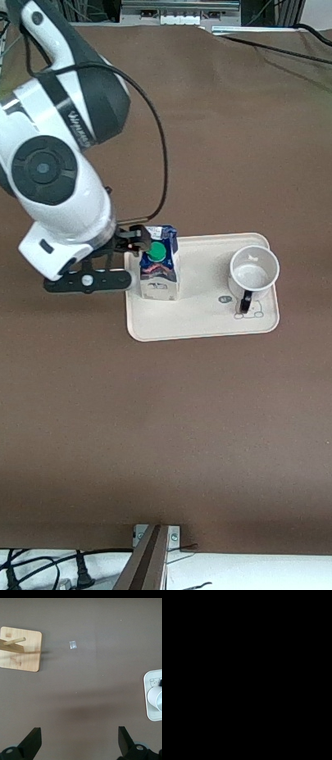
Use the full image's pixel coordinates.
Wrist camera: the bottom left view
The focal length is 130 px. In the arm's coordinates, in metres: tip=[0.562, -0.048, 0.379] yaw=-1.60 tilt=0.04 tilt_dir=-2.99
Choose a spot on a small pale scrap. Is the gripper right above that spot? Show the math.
Small pale scrap: pixel (73, 645)
Spot straight below the gripper: (85, 683)
Offset right in the picture ≈ -0.048 m
Offset up in the picture ≈ 0.157 m
Picture right, in the arm's axes = (cos(yaw), sin(yaw)) = (cos(-1.60), sin(-1.60)) = (-0.029, -1.000)
Picture up, in the arm's axes = (-sin(yaw), cos(yaw)) = (1.000, -0.029)
Move = offset right · picture right + offset up · picture up = -0.048 · (-0.029, -1.000) + 0.157 · (1.000, -0.029) = (0.158, 0.043) m
Target = tip + move = (0.562, -0.048) + (0.158, 0.043) = (0.720, -0.005) m
Length of the move = √(0.158² + 0.043²) = 0.164 m
Lined up (within 0.02 m)? 0.164 ≥ 0.02, so no
